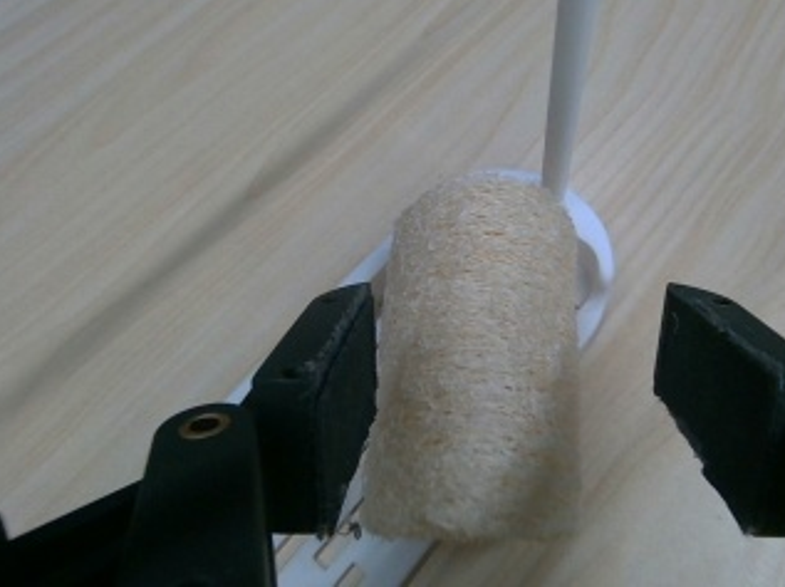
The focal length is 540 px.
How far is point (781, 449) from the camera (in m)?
0.07
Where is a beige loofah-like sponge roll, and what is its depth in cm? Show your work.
Pixel: (479, 365)
Opposite edges: (464, 541), (488, 178)
Apparent span = √((488 − 464)² + (541 − 178)²) = 364 px
Real span ≈ 7.9 cm
Distance from the camera = focal length × real span ÷ apparent span = 540 × 7.9 ÷ 364 = 11.7 cm
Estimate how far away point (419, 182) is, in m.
0.19
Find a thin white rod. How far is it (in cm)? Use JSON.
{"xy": [565, 78], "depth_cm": 12.0}
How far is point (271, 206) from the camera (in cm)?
19.1
